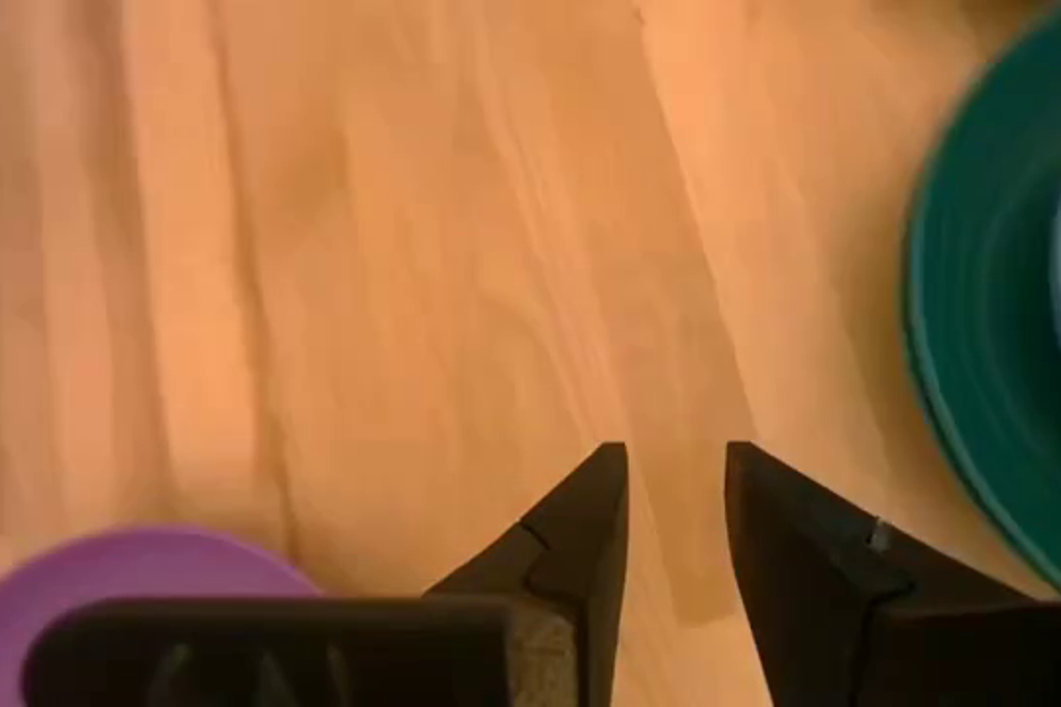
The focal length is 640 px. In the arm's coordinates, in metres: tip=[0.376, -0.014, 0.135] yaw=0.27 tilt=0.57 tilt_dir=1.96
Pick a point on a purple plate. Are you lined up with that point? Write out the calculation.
Purple plate: at (118, 570)
Spot straight below the gripper: (666, 482)
Gap right in the image ≈ -0.204 m
Gap up in the image ≈ -0.034 m
Image right, in the arm's axes = (cos(yaw), sin(yaw)) = (cos(0.27), sin(0.27)) = (0.964, 0.267)
Image up, in the arm's axes = (-sin(yaw), cos(yaw)) = (-0.267, 0.964)
Move = gap right × image right + gap up × image up = -0.204 × (0.964, 0.267) + (-0.034) × (-0.267, 0.964) = (-0.188, -0.087) m
Goal = tip + move = (0.376, -0.014) + (-0.188, -0.087) = (0.188, -0.101) m
Length of the move = √((-0.188)² + (-0.087)²) = 0.207 m
Lined up (within 0.02 m)? 0.207 ≥ 0.02, so no
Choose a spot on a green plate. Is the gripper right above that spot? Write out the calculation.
Green plate: at (961, 354)
Spot straight below the gripper: (666, 482)
Gap right in the image ≈ 0.103 m
Gap up in the image ≈ 0.044 m
Image right, in the arm's axes = (cos(yaw), sin(yaw)) = (cos(0.27), sin(0.27)) = (0.964, 0.267)
Image up, in the arm's axes = (-sin(yaw), cos(yaw)) = (-0.267, 0.964)
Move = gap right × image right + gap up × image up = 0.103 × (0.964, 0.267) + 0.044 × (-0.267, 0.964) = (0.088, 0.070) m
Goal = tip + move = (0.376, -0.014) + (0.088, 0.070) = (0.464, 0.056) m
Length of the move = √(0.088² + 0.070²) = 0.112 m
Lined up (within 0.02 m)? 0.112 ≥ 0.02, so no
